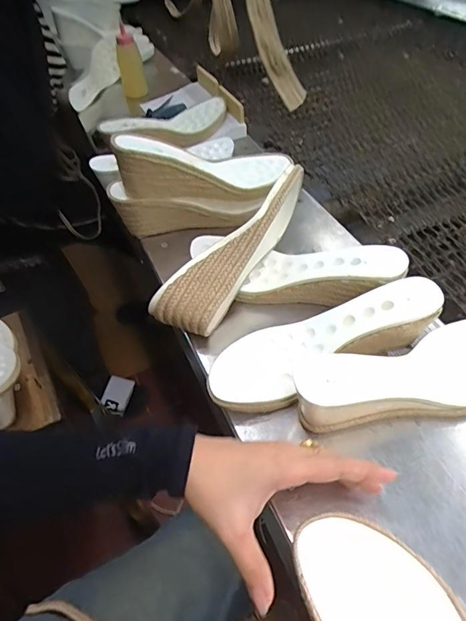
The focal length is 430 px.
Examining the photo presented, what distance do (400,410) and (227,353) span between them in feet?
0.560

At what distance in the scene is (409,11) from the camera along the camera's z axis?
1.245 metres

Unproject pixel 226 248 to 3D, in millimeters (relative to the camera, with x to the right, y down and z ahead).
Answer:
(-7, -67, 463)

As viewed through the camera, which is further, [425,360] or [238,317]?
[238,317]

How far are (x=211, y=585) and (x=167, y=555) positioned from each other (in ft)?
0.212

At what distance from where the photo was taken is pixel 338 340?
1.385ft

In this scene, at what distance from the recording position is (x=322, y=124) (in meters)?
0.852

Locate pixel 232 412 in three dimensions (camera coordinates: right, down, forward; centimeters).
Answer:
(0.0, 9.6, 40.1)

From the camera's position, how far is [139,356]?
1.445 m

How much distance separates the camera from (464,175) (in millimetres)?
687

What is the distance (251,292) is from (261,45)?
529 millimetres

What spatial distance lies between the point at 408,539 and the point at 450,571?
34 mm

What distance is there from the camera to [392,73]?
38.37 inches

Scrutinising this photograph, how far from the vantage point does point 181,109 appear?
792mm

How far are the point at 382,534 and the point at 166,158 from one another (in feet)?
1.441

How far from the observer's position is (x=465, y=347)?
1.374 ft

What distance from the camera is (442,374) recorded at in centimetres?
40.5

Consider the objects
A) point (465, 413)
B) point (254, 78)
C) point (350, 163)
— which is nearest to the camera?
point (465, 413)

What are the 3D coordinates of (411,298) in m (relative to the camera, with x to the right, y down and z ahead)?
(0.174, -0.011, 0.414)

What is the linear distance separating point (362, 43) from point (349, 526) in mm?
1190

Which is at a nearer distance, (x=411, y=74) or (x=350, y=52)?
(x=411, y=74)

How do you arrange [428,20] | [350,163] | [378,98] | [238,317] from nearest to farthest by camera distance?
[238,317] → [350,163] → [378,98] → [428,20]

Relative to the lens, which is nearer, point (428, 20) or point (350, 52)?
point (350, 52)
